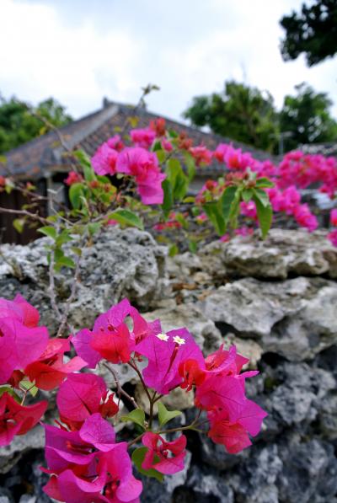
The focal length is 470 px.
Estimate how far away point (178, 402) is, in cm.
78.0
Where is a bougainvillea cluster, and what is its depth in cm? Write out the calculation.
Location: (213, 189)
Edges: (92, 159), (333, 198)
Size in the image = √((333 - 92)² + (198 - 159)²) = 244 px
Real size ≈ 56.7 cm
Depth = focal length × real size / size in the image = 470 × 56.7 / 244 = 109.2 cm
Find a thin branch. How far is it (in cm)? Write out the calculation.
Location: (70, 299)
Edges: (60, 336), (80, 257)
Size in the image = √((80 - 60)² + (336 - 257)²) = 81 px
Real size ≈ 11.5 cm
Depth = focal length × real size / size in the image = 470 × 11.5 / 81 = 66.7 cm
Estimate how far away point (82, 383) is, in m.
0.502
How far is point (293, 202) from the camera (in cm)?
126.7
